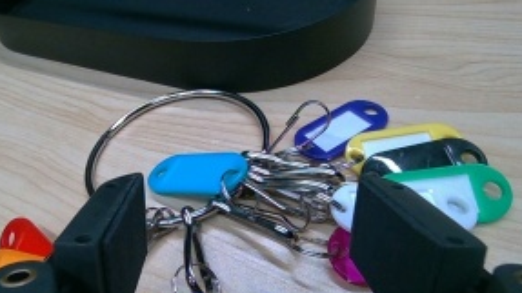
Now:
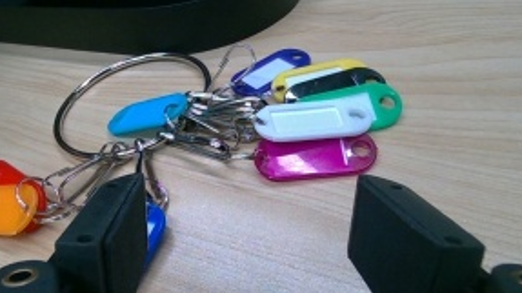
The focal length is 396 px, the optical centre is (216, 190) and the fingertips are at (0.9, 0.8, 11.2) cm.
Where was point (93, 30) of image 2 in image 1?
[134, 56]
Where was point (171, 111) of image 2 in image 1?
[229, 179]
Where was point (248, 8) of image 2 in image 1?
[311, 47]
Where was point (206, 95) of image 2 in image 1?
[268, 156]
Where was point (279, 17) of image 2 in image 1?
[346, 57]
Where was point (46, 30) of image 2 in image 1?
[81, 49]
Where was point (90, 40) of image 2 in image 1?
[129, 65]
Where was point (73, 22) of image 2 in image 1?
[113, 46]
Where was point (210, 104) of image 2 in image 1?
[272, 168]
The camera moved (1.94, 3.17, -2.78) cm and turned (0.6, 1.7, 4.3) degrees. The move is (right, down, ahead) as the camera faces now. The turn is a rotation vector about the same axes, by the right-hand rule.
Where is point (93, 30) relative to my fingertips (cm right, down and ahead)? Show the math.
In image 1: (134, 56)
Lens distortion: small
Without the rotation = (134, 56) rotated by (-0.6, -1.7, -4.3) degrees = (112, 67)
Parallax in y = 67 - 30 = 37 px
Pixels from centre = 67 - 190 = -123 px
Depth = (focal length × move down - pixels from centre × move ahead) / parallax = (396 × 3.17 - (-123) × (-2.78)) / 37 = (1255.32 - 341.94) / 37 = 913.38 / 37 = 24.7 cm
Right of the camera = (x - centre x) × depth / focal length = (93 - 216) × 24.7 / 396 = -7.7 cm
Down from the camera = (y - centre y) × depth / focal length = (30 - 190) × 24.7 / 396 = -10.0 cm
Offset = (right, down, depth) - fingertips = (-7.7, -10.0, 24.7) - (0.9, 0.8, 11.2) = (-8.6, -10.8, 13.5) cm
Between the fingers? no
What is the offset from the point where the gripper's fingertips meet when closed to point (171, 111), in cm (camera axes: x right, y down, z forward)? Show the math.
In image 1: (229, 179)
Lens distortion: small
Without the rotation = (229, 179) rotated by (-0.6, -1.7, -4.3) degrees = (217, 183)
Parallax in y = 183 - 111 = 72 px
Pixels from centre = 183 - 190 = -7 px
Depth = (focal length × move down - pixels from centre × move ahead) / parallax = (396 × 3.17 - (-7) × (-2.78)) / 72 = (1255.32 - 19.46) / 72 = 1235.86 / 72 = 17.2 cm
Right of the camera = (x - centre x) × depth / focal length = (171 - 216) × 17.2 / 396 = -2.0 cm
Down from the camera = (y - centre y) × depth / focal length = (111 - 190) × 17.2 / 396 = -3.4 cm
Offset = (right, down, depth) - fingertips = (-2.0, -3.4, 17.2) - (0.9, 0.8, 11.2) = (-2.9, -4.2, 6.0) cm
Between the fingers? no
